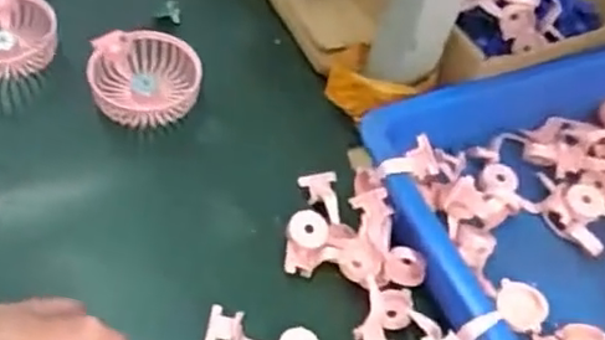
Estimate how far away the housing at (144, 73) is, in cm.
63.4
